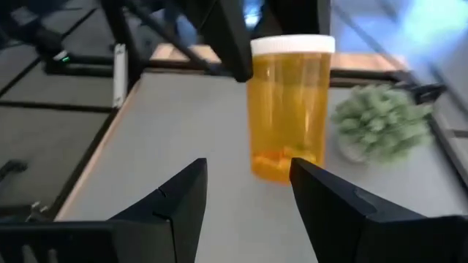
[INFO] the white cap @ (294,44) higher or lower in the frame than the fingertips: higher
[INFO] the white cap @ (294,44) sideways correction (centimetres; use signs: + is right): +1.7
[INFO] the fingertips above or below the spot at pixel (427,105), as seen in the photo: below
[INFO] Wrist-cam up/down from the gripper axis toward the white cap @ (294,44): up
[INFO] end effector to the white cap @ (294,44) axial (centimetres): 1.7
